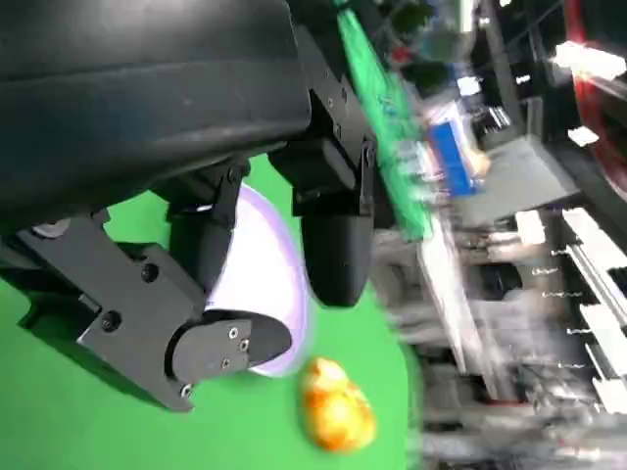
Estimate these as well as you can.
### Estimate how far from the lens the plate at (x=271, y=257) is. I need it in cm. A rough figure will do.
The depth is 45 centimeters.

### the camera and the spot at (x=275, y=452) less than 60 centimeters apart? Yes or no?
yes

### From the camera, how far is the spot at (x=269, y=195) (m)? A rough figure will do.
Maybe 0.50 meters.

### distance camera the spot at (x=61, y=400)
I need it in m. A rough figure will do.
That's 0.21 meters.

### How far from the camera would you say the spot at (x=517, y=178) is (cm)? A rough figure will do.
152 centimeters.

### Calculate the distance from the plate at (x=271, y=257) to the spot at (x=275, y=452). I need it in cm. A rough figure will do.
Best guess: 20 centimeters.

